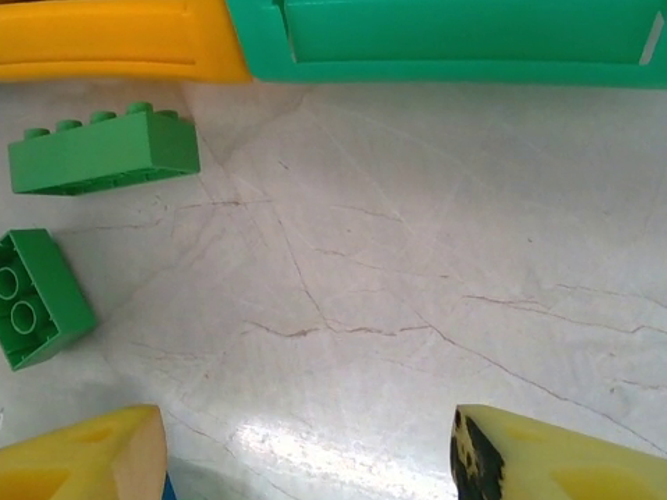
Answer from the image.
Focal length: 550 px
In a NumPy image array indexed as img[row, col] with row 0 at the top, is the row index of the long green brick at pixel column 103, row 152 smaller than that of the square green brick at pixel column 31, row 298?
yes
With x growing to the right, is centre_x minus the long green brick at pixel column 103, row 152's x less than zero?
no
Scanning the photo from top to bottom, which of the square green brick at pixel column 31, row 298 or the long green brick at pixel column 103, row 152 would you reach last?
the square green brick
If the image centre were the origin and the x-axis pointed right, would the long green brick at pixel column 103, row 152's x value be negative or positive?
negative
